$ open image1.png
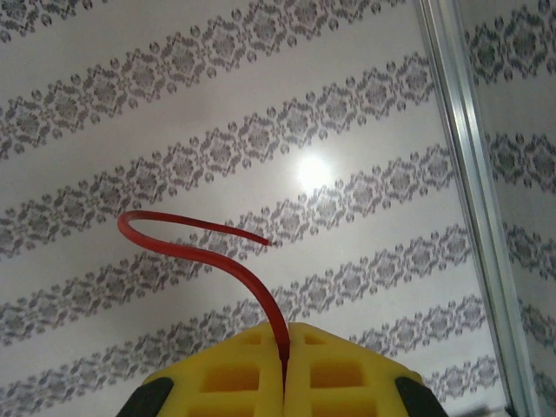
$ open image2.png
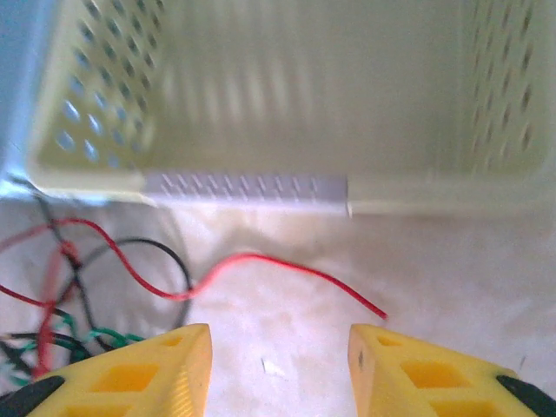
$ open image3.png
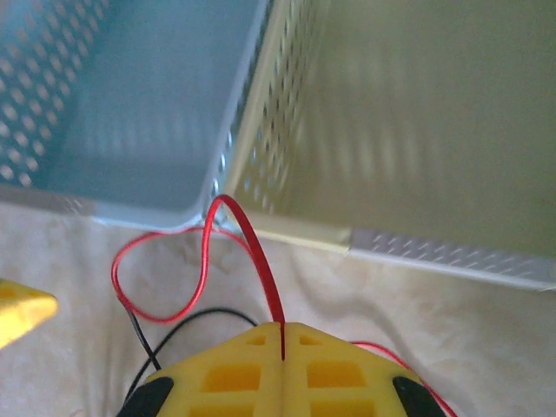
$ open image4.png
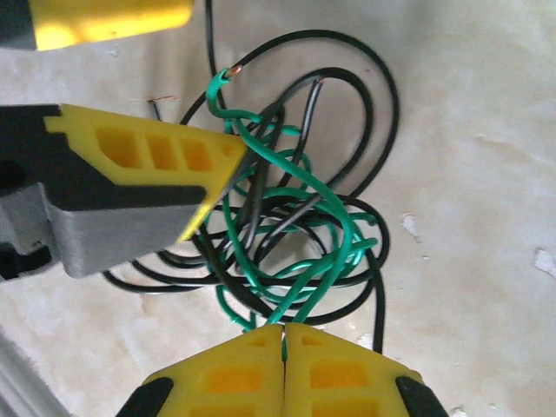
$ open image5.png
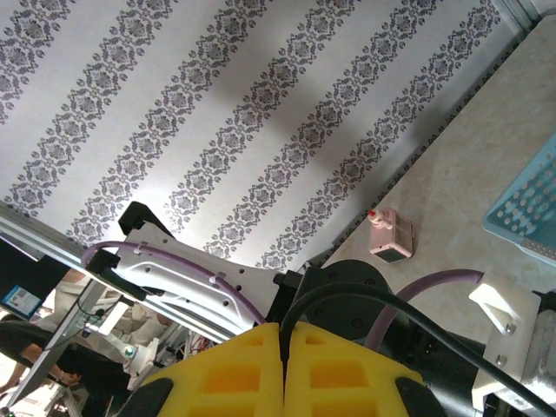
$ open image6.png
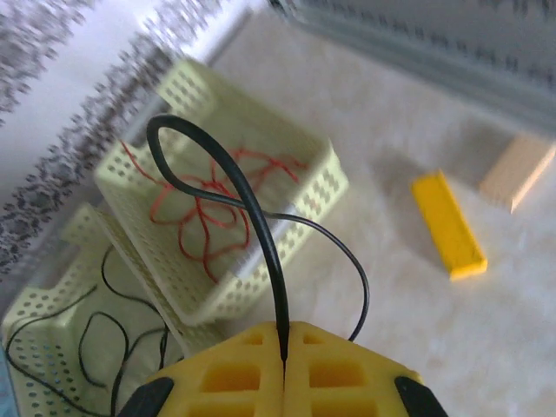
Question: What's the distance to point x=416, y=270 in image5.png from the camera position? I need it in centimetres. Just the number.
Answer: 57.1

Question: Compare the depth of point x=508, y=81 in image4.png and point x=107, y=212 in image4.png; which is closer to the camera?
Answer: point x=107, y=212 in image4.png

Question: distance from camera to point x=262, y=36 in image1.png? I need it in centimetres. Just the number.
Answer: 46.2

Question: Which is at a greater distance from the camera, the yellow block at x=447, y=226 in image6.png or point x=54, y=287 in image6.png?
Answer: point x=54, y=287 in image6.png

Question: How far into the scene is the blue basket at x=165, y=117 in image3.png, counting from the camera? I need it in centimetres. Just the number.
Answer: 29.7

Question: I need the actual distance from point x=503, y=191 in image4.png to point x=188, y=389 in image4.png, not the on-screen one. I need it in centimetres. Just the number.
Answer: 13.7

